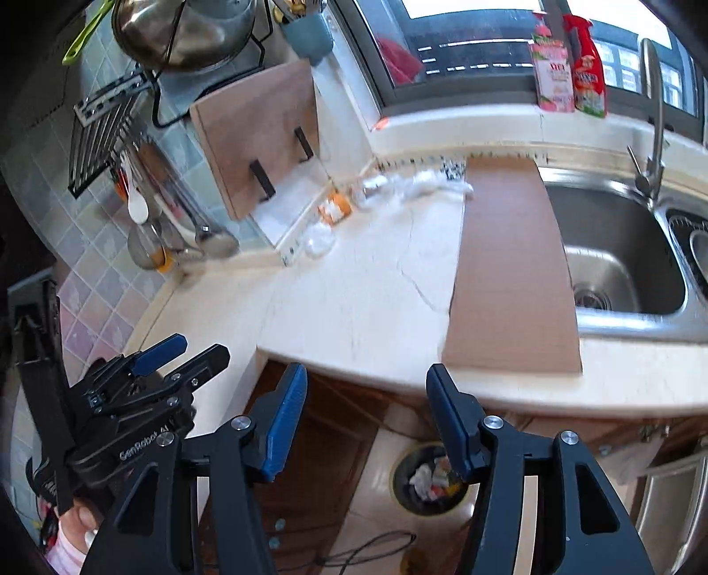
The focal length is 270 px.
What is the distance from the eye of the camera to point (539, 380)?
0.267 m

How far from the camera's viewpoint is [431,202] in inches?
20.89

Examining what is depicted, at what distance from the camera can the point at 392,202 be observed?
574mm

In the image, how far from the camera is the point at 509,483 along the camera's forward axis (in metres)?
0.051

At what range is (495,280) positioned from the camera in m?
0.362

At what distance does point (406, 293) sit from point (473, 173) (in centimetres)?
35.1

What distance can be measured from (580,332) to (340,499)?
2.979 feet

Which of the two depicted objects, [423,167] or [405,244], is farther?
[423,167]

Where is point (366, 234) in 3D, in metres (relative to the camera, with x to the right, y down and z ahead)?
(0.004, -0.139, 0.540)

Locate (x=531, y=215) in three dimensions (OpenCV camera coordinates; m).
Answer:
(0.296, -0.156, 0.406)

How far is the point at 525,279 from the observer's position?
0.344 metres

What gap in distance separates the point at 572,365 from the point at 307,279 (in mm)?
466

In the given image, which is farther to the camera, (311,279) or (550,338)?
(311,279)

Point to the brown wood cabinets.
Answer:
(336,425)

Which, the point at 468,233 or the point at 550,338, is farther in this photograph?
the point at 468,233

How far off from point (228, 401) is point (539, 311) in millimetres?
505

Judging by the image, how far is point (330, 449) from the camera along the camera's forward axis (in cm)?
71.9

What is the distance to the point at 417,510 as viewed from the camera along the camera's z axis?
702 mm
